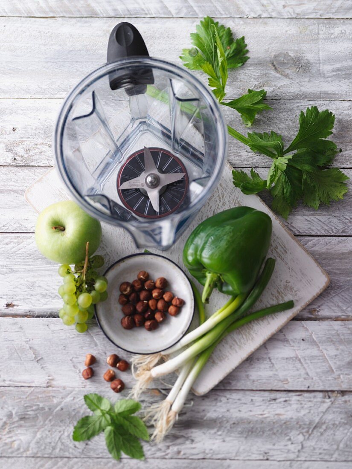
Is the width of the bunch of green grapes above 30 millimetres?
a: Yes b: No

a

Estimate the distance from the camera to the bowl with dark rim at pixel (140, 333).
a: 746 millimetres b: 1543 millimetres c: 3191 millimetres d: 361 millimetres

a

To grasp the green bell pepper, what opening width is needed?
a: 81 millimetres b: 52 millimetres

a

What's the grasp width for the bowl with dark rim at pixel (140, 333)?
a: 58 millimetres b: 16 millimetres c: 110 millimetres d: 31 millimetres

c

